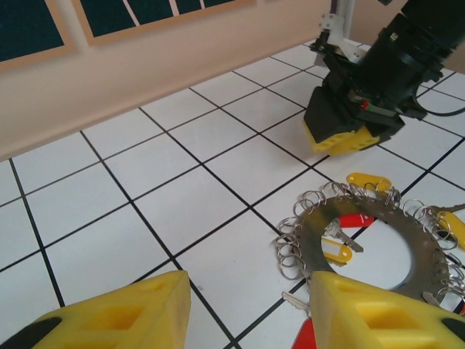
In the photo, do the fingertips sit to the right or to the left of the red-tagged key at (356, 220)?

left

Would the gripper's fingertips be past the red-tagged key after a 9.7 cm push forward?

no

